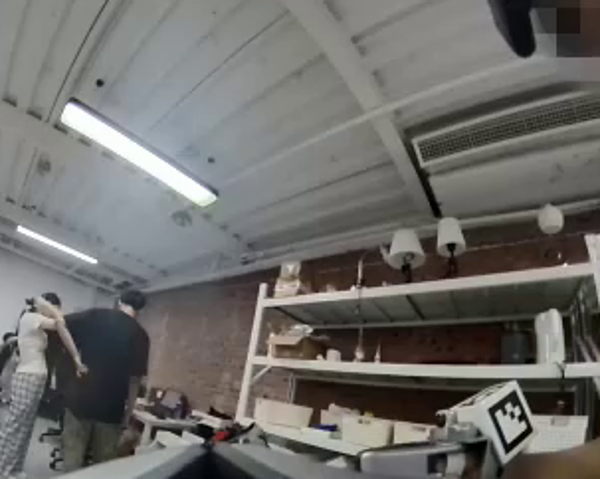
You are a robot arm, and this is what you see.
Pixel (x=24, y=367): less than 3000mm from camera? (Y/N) Y
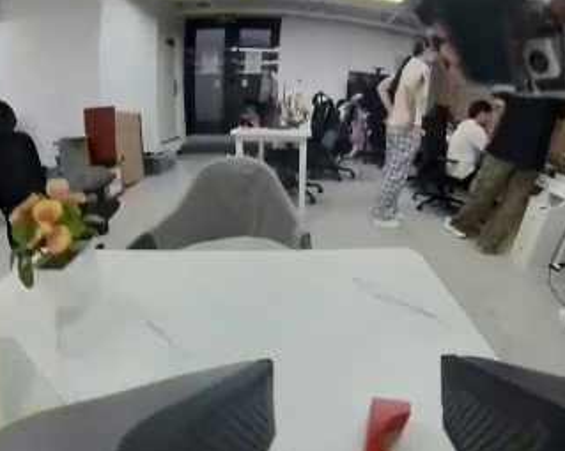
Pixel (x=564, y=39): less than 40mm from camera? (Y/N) N
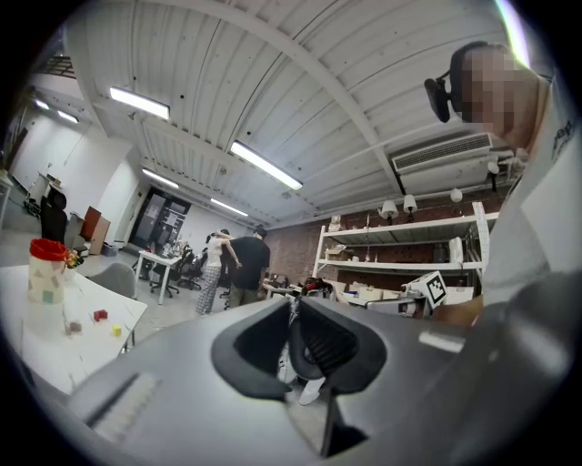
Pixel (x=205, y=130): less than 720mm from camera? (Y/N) N
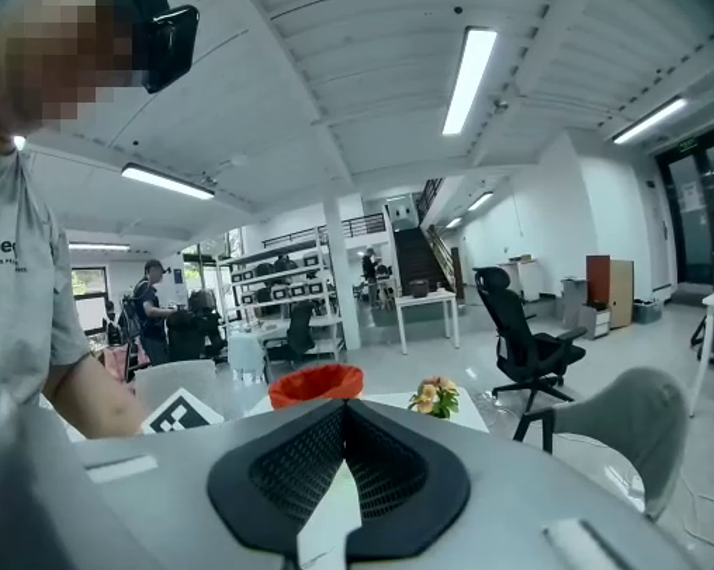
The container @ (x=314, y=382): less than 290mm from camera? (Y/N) N
